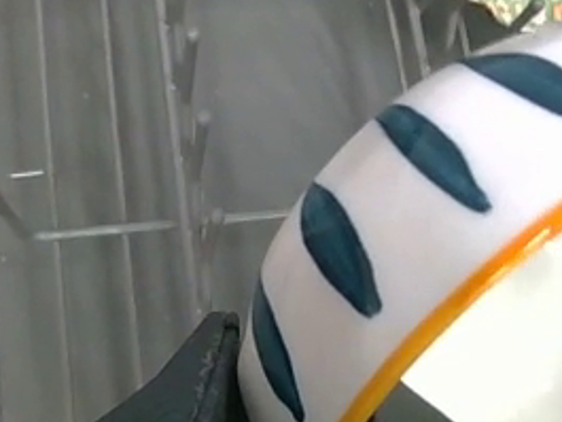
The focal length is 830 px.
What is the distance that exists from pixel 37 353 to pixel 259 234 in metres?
0.10

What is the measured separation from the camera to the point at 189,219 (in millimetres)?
344

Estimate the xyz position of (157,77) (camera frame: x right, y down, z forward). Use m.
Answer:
(-0.053, -0.058, 0.360)

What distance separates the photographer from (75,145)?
348 millimetres

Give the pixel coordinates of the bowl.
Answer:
(541,247)

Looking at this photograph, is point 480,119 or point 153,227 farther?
point 153,227

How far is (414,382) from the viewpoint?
0.517 ft

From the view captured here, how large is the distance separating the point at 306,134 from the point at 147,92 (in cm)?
7.1

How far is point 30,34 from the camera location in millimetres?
359

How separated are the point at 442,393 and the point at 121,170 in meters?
0.22

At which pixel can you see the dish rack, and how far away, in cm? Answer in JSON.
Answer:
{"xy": [185, 34], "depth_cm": 36.6}

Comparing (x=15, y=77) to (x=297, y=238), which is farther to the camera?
(x=15, y=77)

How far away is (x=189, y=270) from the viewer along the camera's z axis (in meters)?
0.34

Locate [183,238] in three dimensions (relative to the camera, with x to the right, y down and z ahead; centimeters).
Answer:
(-4.0, 1.1, 34.2)

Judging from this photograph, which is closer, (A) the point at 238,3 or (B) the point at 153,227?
(B) the point at 153,227

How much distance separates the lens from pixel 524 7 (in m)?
0.34

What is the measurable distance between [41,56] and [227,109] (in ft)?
0.27

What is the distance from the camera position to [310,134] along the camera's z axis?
14.17 inches

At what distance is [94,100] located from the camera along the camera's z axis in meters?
0.35
